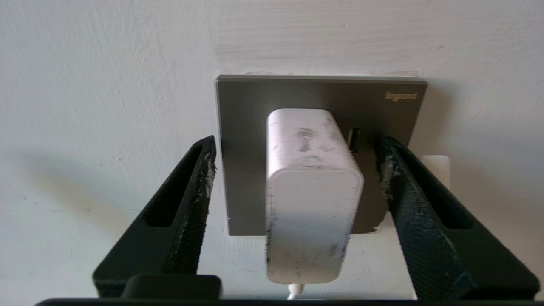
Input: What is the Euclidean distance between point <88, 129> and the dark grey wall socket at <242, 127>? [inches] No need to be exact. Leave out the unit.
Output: 3
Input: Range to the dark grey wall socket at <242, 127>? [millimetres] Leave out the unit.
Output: 119
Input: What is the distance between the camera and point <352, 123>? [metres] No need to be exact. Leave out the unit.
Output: 0.12
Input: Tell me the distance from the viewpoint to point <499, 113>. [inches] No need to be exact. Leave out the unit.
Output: 5
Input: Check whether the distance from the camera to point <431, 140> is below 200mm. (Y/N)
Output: Y
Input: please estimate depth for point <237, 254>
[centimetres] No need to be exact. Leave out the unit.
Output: 17
